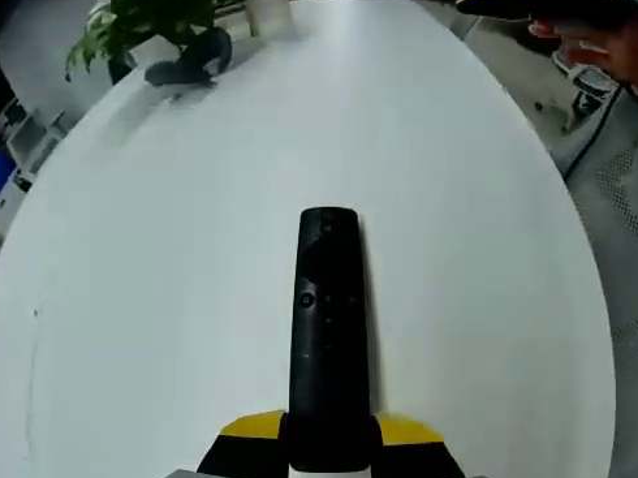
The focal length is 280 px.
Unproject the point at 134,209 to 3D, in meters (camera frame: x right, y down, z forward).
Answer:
(-0.194, -0.038, 0.244)

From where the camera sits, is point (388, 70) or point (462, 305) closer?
point (462, 305)

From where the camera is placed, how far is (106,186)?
28.7cm

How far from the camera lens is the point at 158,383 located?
147 mm

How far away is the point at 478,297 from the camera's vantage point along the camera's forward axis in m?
0.15

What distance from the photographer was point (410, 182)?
202 mm

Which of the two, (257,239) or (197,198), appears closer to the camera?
(257,239)

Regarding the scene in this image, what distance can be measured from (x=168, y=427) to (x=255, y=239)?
0.486 ft

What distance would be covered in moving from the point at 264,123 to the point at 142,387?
270mm

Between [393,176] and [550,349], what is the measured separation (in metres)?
0.17

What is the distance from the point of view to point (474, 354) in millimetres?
131

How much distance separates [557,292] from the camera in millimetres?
138

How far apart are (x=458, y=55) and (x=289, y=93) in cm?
30.8

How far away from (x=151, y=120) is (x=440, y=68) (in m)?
0.45

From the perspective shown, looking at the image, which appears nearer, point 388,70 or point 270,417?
point 270,417

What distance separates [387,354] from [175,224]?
0.649ft

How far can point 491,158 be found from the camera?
0.686ft

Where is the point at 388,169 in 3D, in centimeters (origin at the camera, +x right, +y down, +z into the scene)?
(5.5, -5.6, 21.2)

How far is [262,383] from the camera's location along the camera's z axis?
14.2 centimetres

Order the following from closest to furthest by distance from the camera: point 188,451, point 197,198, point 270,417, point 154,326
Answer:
point 270,417 → point 188,451 → point 154,326 → point 197,198

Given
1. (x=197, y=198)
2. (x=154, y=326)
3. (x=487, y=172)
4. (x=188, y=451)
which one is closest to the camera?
(x=188, y=451)

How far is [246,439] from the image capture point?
2.99 inches

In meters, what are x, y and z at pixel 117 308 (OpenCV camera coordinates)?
(-0.174, 0.052, 0.185)
